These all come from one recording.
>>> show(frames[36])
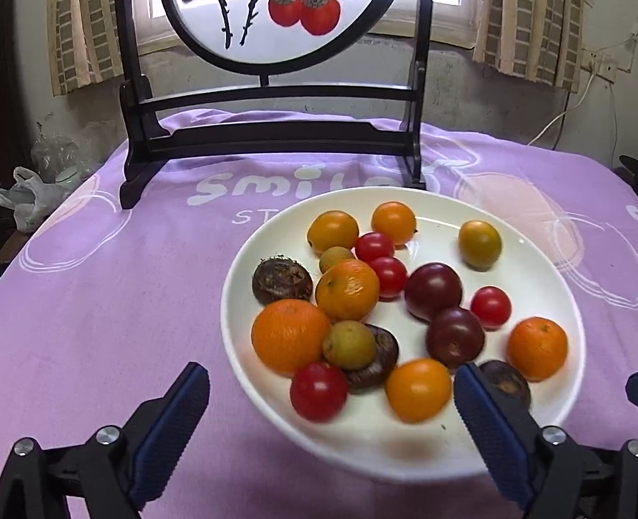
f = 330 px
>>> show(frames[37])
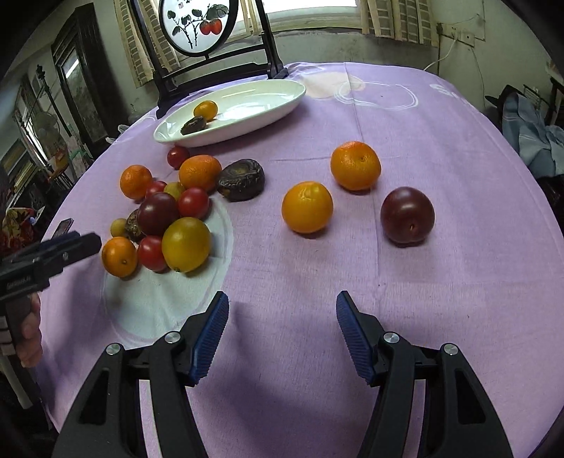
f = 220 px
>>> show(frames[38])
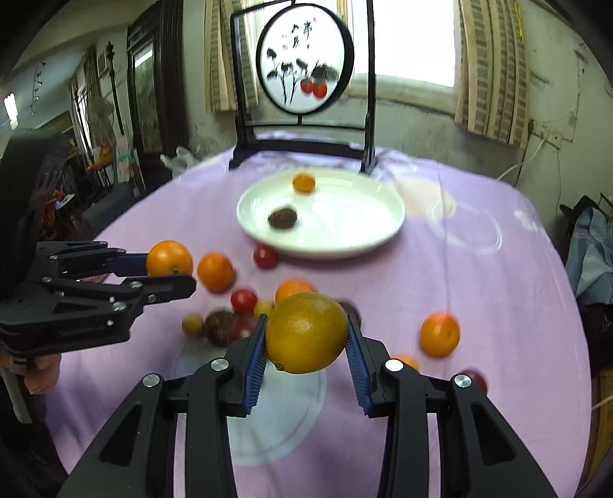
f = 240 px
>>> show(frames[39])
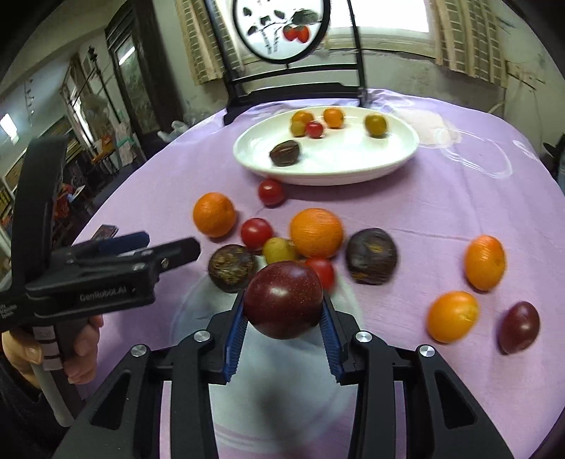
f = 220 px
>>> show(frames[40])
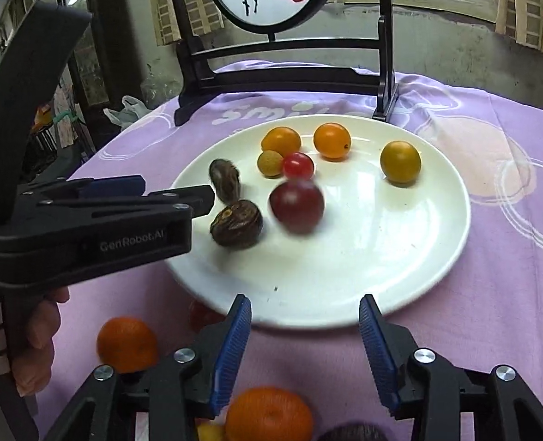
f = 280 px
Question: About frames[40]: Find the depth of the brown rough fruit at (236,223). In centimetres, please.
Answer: The camera is 21.2 cm from the brown rough fruit at (236,223).

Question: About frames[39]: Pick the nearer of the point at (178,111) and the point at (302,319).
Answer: The point at (302,319) is closer.

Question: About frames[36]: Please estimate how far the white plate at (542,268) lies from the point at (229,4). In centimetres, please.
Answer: They're about 41.4 cm apart.

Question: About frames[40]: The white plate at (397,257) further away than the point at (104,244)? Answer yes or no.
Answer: yes

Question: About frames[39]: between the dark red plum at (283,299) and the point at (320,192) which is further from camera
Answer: The point at (320,192) sits farther back.

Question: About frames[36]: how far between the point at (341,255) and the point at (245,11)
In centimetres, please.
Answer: It comes to 29.0 cm.

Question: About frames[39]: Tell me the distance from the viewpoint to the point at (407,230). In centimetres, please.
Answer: Looks like 17.8 cm.

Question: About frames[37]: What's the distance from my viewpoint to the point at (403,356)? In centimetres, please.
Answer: Approximately 6.1 cm.

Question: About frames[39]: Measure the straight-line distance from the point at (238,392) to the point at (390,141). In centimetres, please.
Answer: Around 34.8 cm.

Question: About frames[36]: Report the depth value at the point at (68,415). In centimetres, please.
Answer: Looks like 16.4 cm.

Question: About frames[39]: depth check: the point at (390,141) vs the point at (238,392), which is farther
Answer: Probably the point at (390,141).

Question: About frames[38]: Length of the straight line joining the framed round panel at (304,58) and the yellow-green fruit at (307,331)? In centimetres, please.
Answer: 54.4 cm or so.

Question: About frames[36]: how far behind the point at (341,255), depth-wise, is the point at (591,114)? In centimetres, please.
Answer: Estimated 53.7 cm.

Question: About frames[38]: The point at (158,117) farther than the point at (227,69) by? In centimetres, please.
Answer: It's 28.7 cm farther away.

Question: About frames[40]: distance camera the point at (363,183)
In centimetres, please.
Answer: Depth: 25.6 cm.

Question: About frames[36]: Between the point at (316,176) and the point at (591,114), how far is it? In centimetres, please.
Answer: Looks like 110.6 cm.

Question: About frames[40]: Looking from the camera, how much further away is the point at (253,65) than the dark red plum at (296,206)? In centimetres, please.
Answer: My estimate is 36.4 cm.

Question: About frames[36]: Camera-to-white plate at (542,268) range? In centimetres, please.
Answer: 23.4 cm.

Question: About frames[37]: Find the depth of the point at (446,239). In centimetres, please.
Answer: It's 12.9 cm away.

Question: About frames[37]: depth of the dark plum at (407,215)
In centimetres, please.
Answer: It's 11.8 cm away.

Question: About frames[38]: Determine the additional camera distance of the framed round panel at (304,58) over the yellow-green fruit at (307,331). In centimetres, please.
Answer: Estimated 27.5 cm.

